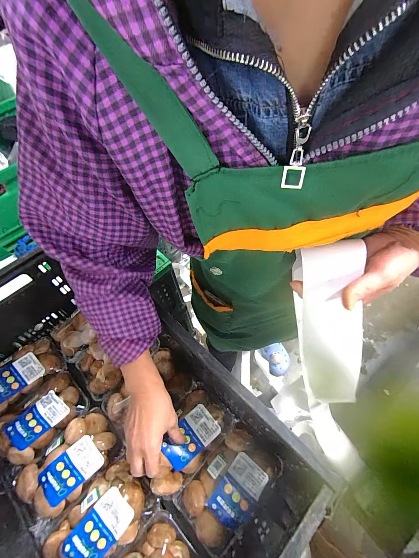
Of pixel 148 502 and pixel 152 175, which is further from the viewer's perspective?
pixel 148 502

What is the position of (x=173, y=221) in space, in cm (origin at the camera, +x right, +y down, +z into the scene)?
(-3.3, -5.1, 23.4)

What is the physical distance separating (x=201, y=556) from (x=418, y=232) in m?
0.55

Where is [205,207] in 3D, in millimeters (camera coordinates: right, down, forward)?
(-4, -60, 219)

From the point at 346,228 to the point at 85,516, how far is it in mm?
555

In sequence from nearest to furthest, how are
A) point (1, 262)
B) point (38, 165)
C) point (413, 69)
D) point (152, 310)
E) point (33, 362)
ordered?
point (413, 69)
point (38, 165)
point (152, 310)
point (33, 362)
point (1, 262)

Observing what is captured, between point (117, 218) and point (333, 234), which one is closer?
point (333, 234)

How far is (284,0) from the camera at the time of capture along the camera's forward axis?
0.14m

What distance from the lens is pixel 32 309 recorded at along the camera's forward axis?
1.816 feet

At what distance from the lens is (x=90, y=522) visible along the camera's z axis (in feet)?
1.22

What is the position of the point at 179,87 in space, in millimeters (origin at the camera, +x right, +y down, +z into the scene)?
(-17, -110, 153)

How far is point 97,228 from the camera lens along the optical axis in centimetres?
27.8

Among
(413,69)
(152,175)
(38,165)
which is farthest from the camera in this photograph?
(38,165)

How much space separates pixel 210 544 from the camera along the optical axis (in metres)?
0.37

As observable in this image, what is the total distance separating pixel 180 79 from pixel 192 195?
72mm

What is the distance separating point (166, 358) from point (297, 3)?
1.724 ft

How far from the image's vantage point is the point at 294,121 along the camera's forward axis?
0.17 m

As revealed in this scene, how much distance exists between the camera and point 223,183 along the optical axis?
202 millimetres

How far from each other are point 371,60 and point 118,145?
6.23 inches

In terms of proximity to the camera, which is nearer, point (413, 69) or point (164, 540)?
point (413, 69)

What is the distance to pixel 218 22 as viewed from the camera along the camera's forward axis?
0.13 metres

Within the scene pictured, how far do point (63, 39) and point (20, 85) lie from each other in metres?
0.12

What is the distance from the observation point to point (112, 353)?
35.7 centimetres
